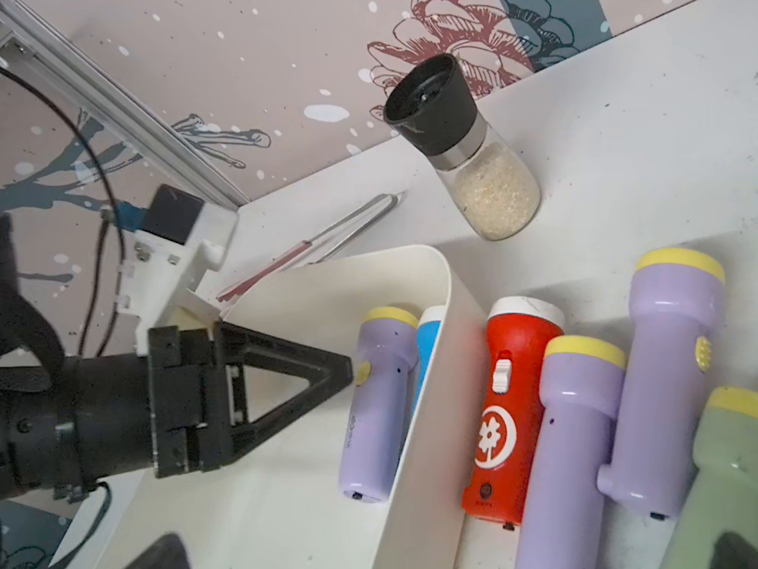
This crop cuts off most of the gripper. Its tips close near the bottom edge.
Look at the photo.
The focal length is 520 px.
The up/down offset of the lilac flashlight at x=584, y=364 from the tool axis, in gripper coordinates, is 2.9 inches down.
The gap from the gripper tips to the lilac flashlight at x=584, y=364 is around 7.2 inches.
